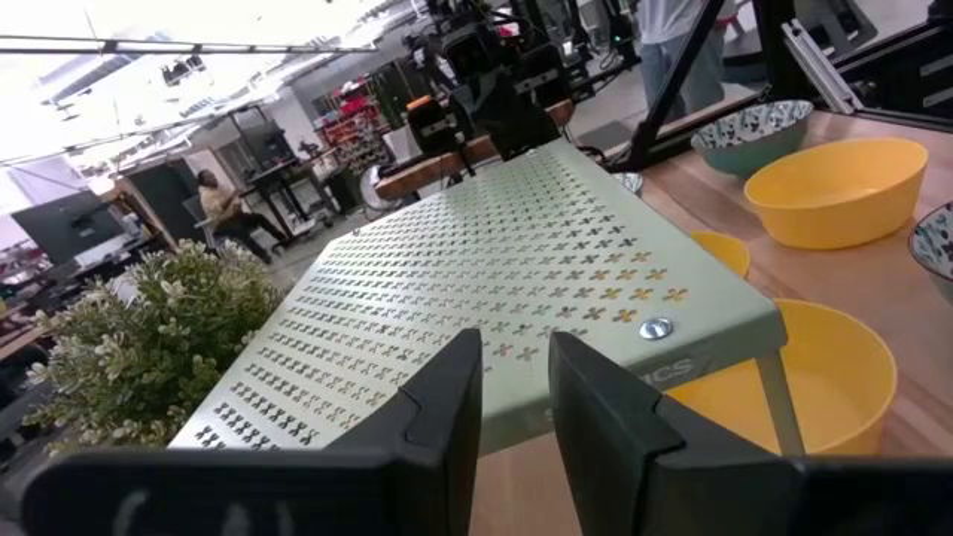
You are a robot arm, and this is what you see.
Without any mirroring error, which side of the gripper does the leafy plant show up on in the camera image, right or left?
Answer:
left
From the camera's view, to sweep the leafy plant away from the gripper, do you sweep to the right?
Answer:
no
